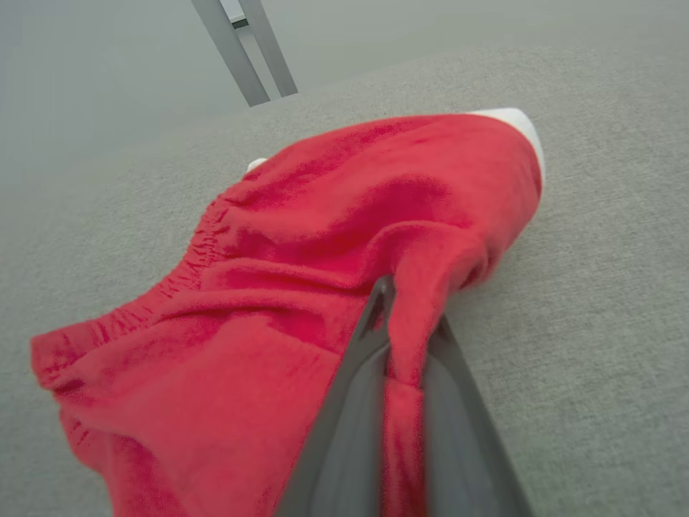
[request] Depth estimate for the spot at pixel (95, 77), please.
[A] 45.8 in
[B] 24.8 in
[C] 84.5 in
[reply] B
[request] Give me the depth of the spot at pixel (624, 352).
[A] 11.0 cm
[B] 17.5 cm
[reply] A
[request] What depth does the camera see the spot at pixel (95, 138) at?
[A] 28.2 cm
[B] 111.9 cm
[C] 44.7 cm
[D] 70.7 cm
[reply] D
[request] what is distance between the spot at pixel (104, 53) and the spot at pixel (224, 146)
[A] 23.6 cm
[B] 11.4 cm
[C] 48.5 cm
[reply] C
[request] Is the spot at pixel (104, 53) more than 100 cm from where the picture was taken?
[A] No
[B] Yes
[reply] A
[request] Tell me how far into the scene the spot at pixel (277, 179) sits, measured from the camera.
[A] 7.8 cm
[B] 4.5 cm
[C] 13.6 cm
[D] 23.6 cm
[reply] C
